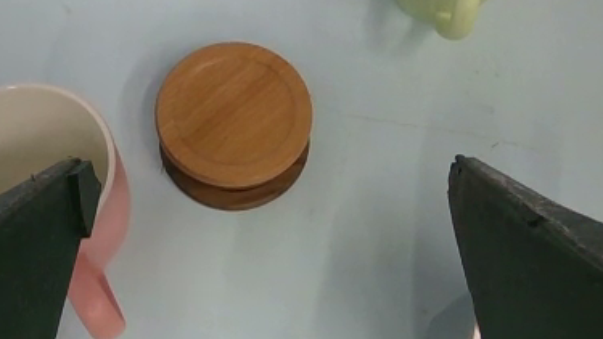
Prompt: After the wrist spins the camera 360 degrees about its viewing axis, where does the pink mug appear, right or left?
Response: left

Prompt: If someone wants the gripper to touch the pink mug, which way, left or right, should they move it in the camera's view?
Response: left

